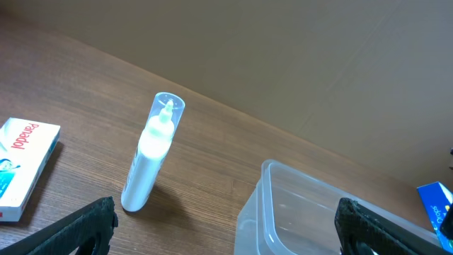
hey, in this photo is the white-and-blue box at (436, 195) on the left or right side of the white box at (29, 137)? Right
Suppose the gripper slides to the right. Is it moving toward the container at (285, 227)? Yep
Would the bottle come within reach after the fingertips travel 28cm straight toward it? Yep
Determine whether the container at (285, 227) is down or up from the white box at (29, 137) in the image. Down
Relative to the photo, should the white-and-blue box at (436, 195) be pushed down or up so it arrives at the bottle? Up
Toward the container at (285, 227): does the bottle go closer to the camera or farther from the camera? Farther
